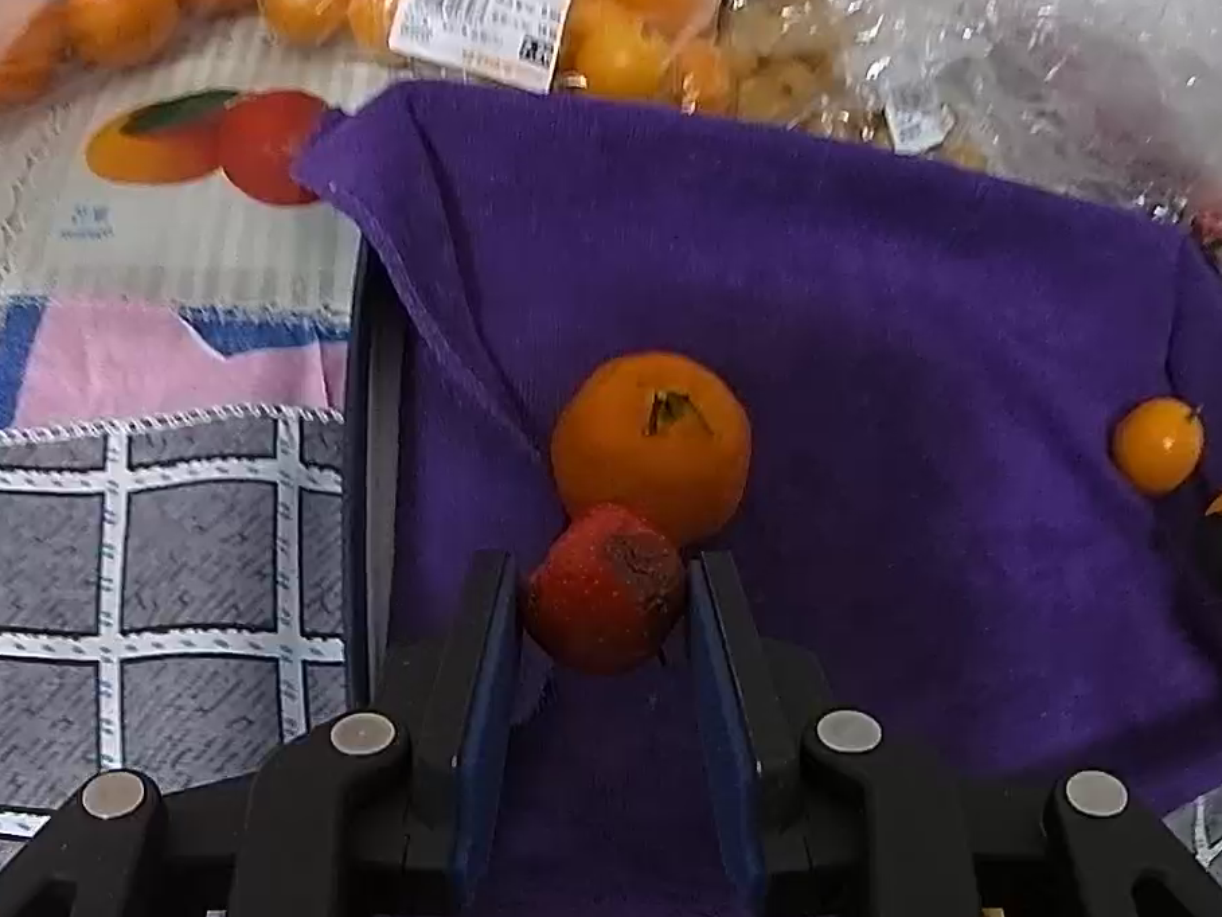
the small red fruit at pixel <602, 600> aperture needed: 2.0cm
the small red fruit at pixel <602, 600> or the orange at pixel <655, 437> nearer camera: the small red fruit
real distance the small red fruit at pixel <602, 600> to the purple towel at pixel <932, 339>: 17.9cm
